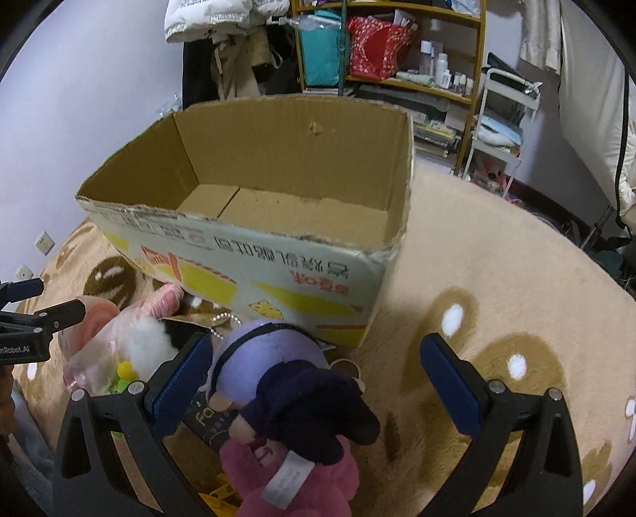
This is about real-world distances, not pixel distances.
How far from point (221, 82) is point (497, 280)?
111.3 cm

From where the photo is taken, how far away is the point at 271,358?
10.5 cm

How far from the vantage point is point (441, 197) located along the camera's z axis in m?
0.258

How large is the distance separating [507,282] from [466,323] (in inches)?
2.82

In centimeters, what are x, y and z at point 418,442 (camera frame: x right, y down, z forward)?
(6.7, 11.7, 11.9)

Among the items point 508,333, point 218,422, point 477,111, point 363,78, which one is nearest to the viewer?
point 218,422

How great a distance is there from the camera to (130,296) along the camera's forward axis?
0.656 feet

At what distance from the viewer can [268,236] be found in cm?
8.1

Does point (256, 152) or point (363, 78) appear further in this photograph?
point (363, 78)

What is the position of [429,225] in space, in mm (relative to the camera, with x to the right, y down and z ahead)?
(115, -40, 230)

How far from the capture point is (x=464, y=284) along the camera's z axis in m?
0.185

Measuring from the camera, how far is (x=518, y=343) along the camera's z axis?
14.4 cm

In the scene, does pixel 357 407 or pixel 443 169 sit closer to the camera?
pixel 357 407

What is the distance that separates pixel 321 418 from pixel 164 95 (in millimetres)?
1316

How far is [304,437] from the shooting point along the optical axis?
70 mm

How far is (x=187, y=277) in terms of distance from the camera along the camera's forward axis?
15.1cm

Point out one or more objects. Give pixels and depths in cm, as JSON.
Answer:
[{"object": "white cart", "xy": [505, 127], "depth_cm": 56.1}]

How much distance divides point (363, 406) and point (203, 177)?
0.956ft
